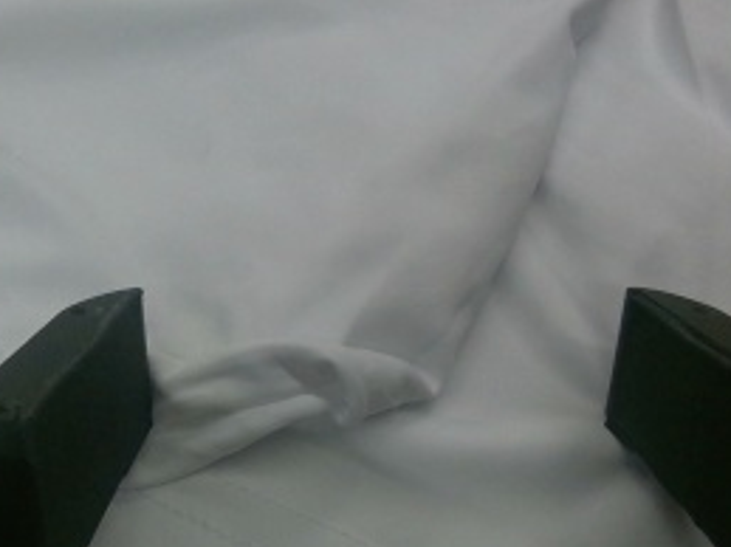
Is the surface at [176, 153] nearer the camera than the surface at [498, 226] is?
[A] No
[B] Yes
[A] No
How far is the surface at [176, 153] located from the surface at [359, 461]?
[A] 13 cm
[B] 2 cm
[C] 7 cm
[D] 4 cm
[C] 7 cm
Where along the depth axis is the surface at [55, 54], counting from the camera?
[A] 57 cm
[B] 14 cm
[C] 113 cm
[D] 29 cm
[B] 14 cm
Estimate how far from the lens the surface at [410, 153] is.
[A] 3 cm
[B] 11 cm
[C] 2 cm
[D] 6 cm
[B] 11 cm
When you look at this picture and think about how far things are from the camera, which would you say is nearer, the surface at [210, 119] or the surface at [105, 328]?
[A] the surface at [210, 119]
[B] the surface at [105, 328]
[B] the surface at [105, 328]
Let me know the depth of the surface at [359, 461].
[A] 13 cm
[B] 9 cm
[B] 9 cm
What's the spatial distance between the surface at [55, 54] and the surface at [410, 153]?
[A] 20 cm
[B] 86 cm
[C] 9 cm
[D] 41 cm
[C] 9 cm
